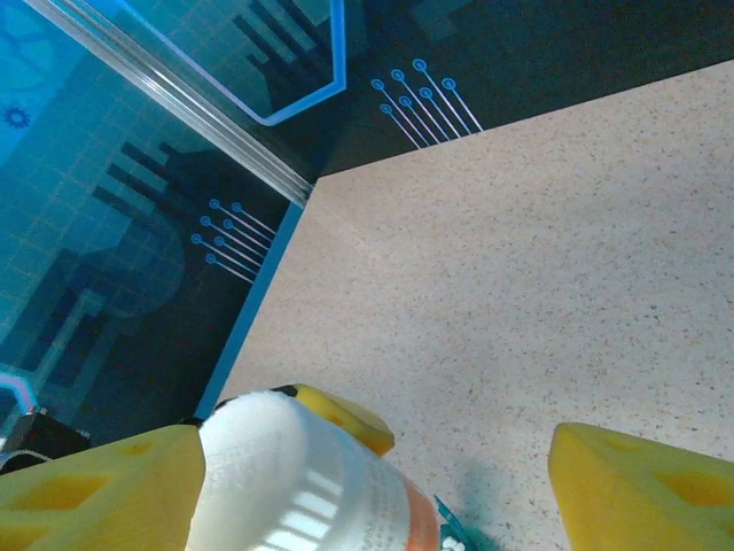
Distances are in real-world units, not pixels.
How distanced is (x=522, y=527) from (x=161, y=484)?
34.4 centimetres

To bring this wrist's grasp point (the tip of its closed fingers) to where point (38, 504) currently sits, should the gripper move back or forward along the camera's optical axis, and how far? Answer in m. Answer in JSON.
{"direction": "back", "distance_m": 0.025}

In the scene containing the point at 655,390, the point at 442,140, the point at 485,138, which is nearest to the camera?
the point at 655,390

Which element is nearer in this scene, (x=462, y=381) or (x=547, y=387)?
(x=547, y=387)

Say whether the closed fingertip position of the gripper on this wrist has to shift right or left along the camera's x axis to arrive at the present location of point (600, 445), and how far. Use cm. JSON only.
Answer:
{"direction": "right", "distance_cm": 3.9}

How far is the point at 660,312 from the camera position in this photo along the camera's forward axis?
34.9 cm

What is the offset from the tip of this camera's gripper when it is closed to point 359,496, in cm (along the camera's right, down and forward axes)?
(-0.4, 1.8, 1.5)

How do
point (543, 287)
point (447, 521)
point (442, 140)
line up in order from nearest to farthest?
point (447, 521)
point (543, 287)
point (442, 140)

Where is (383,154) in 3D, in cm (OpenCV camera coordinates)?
(2.4, -20.6, 73.5)

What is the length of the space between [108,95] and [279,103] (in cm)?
26.6

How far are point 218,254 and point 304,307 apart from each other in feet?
0.762

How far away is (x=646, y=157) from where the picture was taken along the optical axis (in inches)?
16.60

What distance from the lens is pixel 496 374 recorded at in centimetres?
42.0

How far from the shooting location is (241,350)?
0.755m

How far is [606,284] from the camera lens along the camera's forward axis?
0.390m

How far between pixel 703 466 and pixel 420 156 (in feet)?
2.114

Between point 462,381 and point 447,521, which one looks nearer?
point 447,521

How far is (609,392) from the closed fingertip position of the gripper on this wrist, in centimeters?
31.9

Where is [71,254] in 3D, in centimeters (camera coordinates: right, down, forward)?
(-44.1, -3.8, 66.0)

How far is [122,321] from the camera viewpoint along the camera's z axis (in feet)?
2.316

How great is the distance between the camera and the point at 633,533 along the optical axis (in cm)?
6.6

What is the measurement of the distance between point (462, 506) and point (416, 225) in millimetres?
347

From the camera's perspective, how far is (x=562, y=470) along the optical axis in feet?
0.291

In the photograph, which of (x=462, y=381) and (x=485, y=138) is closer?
(x=462, y=381)

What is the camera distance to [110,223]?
2.286ft

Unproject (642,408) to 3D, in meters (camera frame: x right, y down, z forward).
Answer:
(0.201, 0.094, 0.326)

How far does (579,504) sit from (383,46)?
0.564 metres
